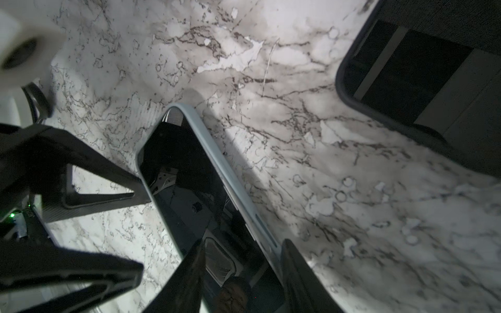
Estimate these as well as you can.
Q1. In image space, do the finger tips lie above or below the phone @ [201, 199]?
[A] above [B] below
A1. [B] below

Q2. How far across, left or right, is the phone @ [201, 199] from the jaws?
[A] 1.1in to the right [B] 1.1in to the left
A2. [B] 1.1in to the left

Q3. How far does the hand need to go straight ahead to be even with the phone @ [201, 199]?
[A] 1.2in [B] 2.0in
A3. [A] 1.2in

